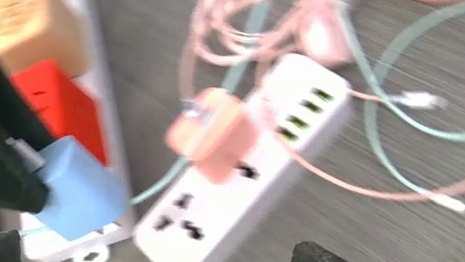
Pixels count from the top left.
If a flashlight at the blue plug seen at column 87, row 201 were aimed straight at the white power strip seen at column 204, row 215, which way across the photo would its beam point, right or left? right
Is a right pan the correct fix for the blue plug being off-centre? no
